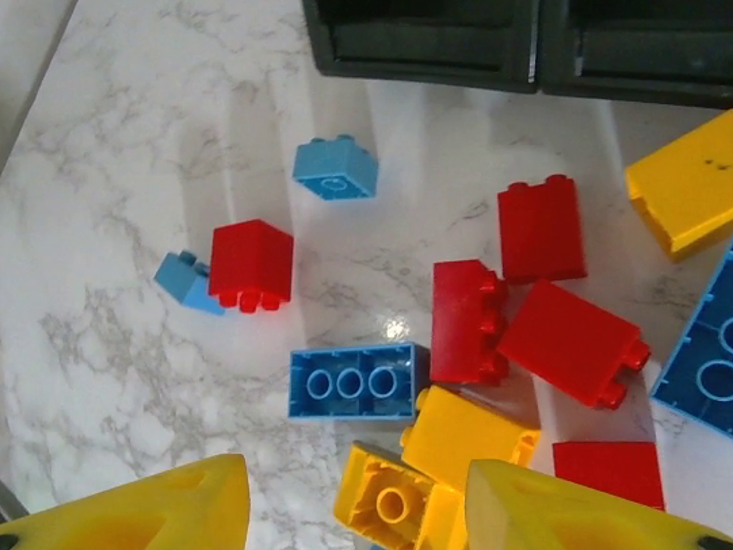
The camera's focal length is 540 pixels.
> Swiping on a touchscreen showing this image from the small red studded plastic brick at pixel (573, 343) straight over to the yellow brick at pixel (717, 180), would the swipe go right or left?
Right.
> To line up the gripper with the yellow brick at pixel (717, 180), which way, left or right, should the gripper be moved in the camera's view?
Right.
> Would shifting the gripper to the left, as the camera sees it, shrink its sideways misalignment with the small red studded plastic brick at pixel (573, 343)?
No.
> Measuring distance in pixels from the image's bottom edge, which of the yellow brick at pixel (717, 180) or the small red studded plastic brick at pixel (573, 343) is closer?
The small red studded plastic brick.
